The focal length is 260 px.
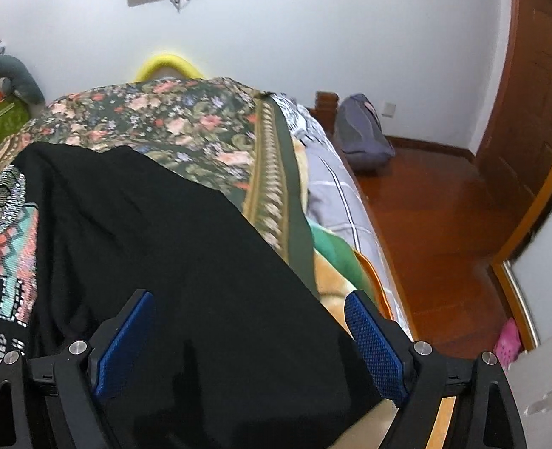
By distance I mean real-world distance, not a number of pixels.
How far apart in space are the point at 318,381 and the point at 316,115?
76.3 centimetres

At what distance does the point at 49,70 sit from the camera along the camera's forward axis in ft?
2.938

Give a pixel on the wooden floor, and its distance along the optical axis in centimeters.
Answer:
(439,220), 115.1 centimeters

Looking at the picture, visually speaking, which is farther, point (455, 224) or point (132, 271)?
point (455, 224)

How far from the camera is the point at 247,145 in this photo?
1.443ft

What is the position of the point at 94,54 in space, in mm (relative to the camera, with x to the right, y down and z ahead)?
(-943, -929, 936)

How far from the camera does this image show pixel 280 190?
1.020ft

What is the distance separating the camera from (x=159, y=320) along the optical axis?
0.522 feet

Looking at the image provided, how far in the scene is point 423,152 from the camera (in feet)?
5.219

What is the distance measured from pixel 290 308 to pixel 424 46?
167.0 centimetres

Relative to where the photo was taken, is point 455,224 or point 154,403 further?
point 455,224

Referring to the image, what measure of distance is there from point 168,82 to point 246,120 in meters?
0.294

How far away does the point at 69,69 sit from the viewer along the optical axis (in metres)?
0.943

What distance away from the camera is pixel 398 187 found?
128.4 centimetres

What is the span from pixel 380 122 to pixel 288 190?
1.451 meters

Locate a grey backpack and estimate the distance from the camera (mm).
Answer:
(362, 135), 1157 mm

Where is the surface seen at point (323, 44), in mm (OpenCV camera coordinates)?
(270, -921, 1114)

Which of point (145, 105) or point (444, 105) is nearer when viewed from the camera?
point (145, 105)

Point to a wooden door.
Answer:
(541, 83)

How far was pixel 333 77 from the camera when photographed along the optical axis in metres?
1.254
